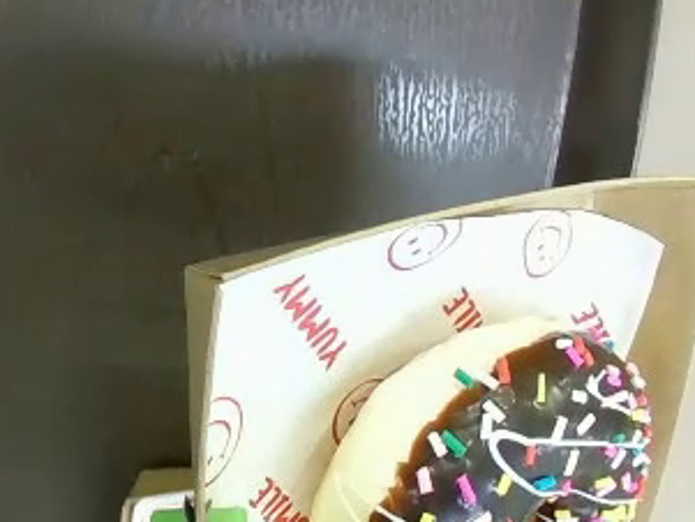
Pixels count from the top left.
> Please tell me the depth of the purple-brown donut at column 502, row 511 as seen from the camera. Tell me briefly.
0.155 meters, roughly.
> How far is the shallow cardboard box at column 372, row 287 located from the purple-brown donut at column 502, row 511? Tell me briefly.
~0.051 meters
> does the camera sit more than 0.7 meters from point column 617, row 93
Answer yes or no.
No.
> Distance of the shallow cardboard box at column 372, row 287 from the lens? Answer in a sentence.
The camera is 0.147 meters from the shallow cardboard box at column 372, row 287.
